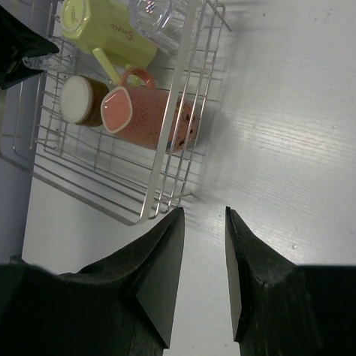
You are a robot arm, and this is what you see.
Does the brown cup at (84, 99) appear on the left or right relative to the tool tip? Going by the photo, left.
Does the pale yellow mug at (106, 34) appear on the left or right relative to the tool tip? Going by the photo, left.
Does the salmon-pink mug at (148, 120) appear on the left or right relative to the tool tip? Going by the photo, left.
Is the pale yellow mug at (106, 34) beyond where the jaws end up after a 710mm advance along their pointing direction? No
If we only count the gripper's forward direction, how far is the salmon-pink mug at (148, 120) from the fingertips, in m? It's 0.183m.
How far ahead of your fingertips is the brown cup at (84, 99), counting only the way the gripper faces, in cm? 24.7cm forward.
